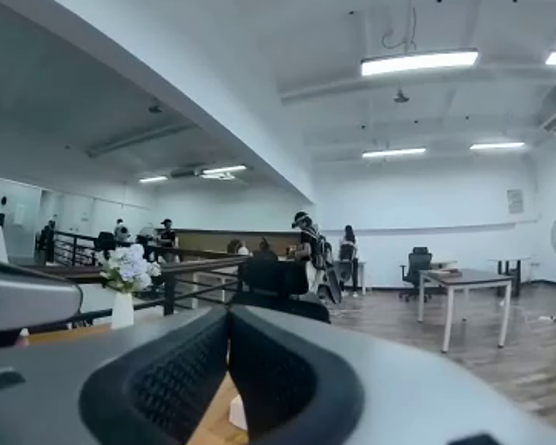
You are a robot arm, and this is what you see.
depth order pixel (x=284, y=29) vs pixel (x=406, y=214) - farther:
Pixel (x=406, y=214).
sensor-to-pixel (x=367, y=79) distance:
3.0 meters.
pixel (x=105, y=111) / pixel (x=367, y=79) distance:
4.5 meters.
camera-to-pixel (x=105, y=111) distance:
3.2 meters.
nearer item, pixel (x=298, y=17) vs pixel (x=384, y=192):
Pixel (x=298, y=17).
straight-line distance pixel (x=209, y=267) to pixel (x=284, y=29):
2.8 meters.
measured distance pixel (x=384, y=192) to pixel (x=298, y=17):
4.3 meters.
pixel (x=209, y=267) range from camera:
1.8 meters.
